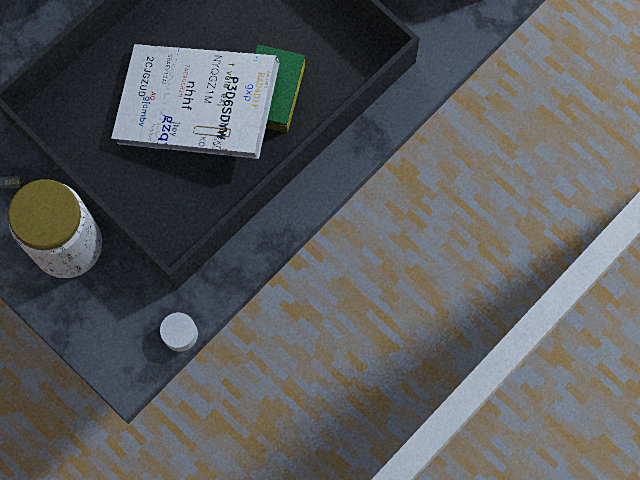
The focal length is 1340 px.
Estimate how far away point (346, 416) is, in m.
2.203
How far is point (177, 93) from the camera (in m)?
1.576
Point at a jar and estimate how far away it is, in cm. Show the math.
Position in the image: (55, 228)
Edge pixels: (28, 253), (82, 203)
Size in the image = √((82 - 28)² + (253 - 203)²) = 74 px
Physical size ≈ 8.0 cm
Depth = focal length × physical size / size in the image = 1340 × 8.0 / 74 = 144.9 cm
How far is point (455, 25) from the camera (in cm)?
163.8
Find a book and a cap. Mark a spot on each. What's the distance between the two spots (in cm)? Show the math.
Book: pixel (196, 100), depth ≈ 156.8 cm
Cap: pixel (179, 332), depth ≈ 151.7 cm
Gap across the image ≈ 26.9 cm
Depth gap = 156.8 - 151.7 = 5.1 cm
Distance = √(gap across the image² + depth gap²) = √(26.9² + 5.1²) = 27.4 cm
